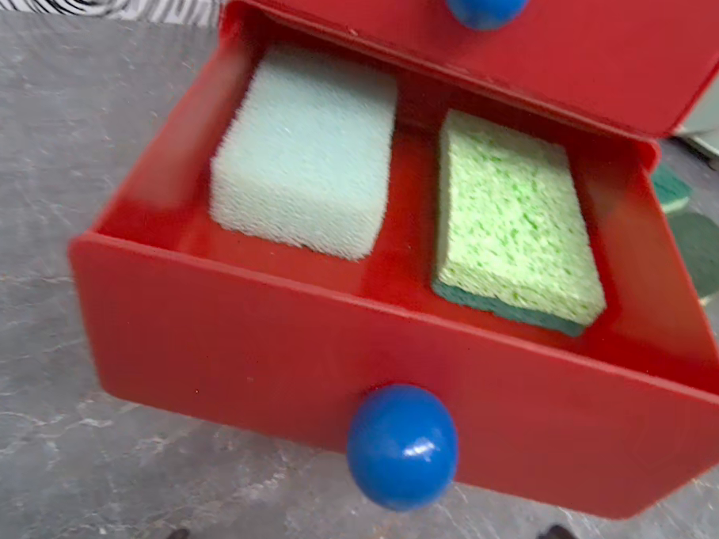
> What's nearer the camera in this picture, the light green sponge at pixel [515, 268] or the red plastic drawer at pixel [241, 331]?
the red plastic drawer
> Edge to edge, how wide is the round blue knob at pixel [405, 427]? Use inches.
It's about 1.1 inches across.
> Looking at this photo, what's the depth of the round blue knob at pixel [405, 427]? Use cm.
It's about 13.4 centimeters away.
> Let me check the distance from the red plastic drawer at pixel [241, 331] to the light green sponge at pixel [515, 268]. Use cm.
Somewhere around 12.7 centimeters.
